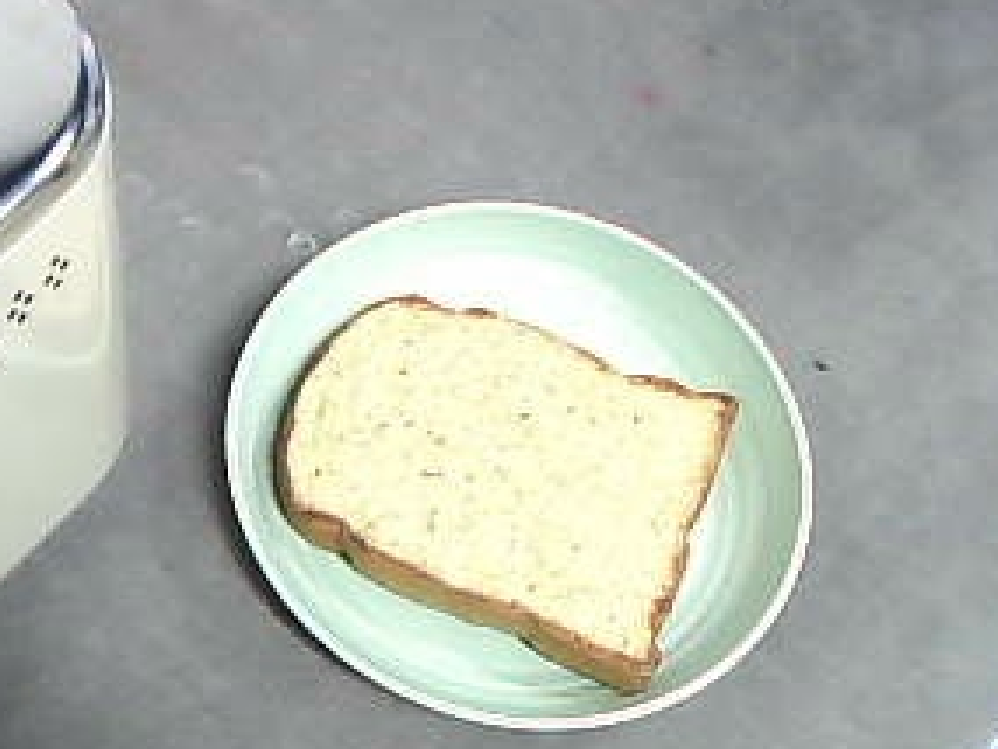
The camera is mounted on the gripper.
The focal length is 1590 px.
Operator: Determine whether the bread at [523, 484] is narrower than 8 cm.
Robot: No
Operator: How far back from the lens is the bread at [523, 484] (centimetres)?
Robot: 52.2 cm
